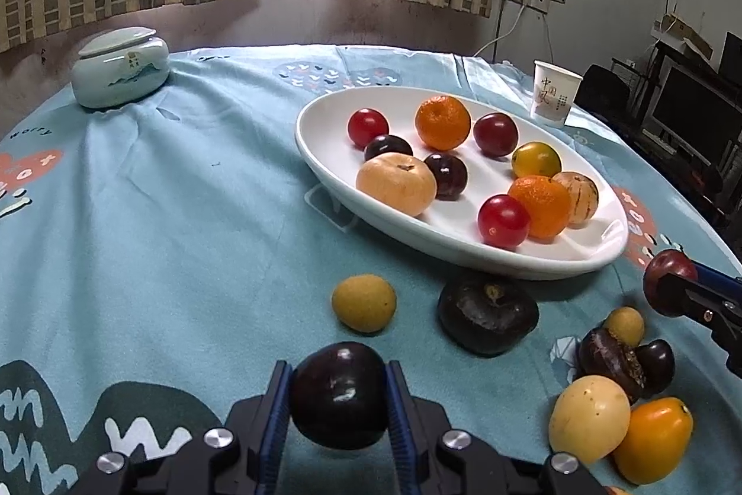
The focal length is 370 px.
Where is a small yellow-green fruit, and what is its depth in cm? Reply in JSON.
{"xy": [364, 302], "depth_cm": 15.3}
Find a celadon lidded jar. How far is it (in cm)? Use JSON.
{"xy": [121, 67], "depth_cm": 32.0}
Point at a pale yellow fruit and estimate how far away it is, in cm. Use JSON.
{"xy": [589, 417], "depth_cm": 10.7}
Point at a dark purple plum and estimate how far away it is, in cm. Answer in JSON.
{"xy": [337, 404], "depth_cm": 10.3}
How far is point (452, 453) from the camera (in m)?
0.07
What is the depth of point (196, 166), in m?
0.25
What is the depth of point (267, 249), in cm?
19.4
